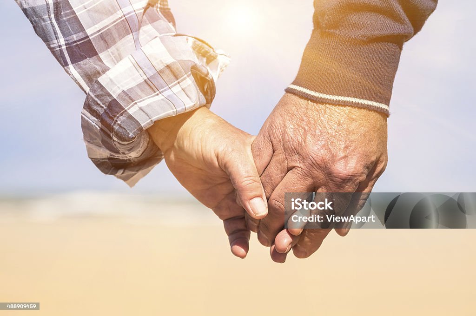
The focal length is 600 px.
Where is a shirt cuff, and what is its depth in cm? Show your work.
Pixel: (145, 101)
Endpoints: (91, 158), (202, 42)
Size in the image = sqrt((202 - 91)^2 + (158 - 42)^2) = 161 px
Physical size: about 13.9 cm
Depth = focal length * physical size / size in the image = 600 * 13.9 / 161 = 51.8 cm
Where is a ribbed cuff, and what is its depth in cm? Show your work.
Pixel: (348, 72)
Endpoints: (299, 70), (394, 75)
Size in the image = sqrt((394 - 299)^2 + (75 - 70)^2) = 95 px
Physical size: about 7.2 cm
Depth = focal length * physical size / size in the image = 600 * 7.2 / 95 = 45.5 cm
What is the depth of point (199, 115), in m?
0.522
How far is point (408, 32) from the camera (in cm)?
44.9
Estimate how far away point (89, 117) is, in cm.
52.2
